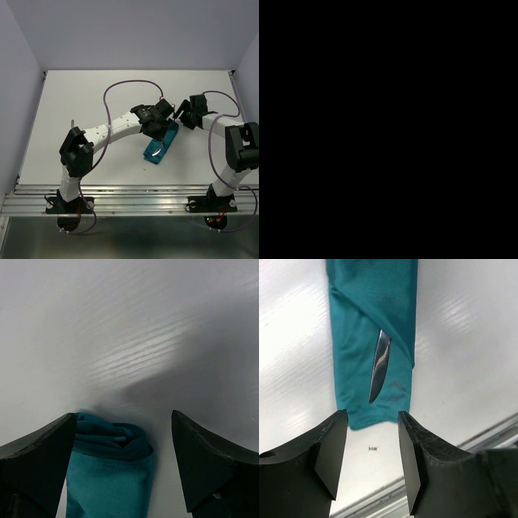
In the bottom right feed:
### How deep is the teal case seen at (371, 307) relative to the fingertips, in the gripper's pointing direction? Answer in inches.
roughly 4.4 inches

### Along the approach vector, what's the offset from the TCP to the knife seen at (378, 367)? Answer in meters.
roughly 0.092 meters

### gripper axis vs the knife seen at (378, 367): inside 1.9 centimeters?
no

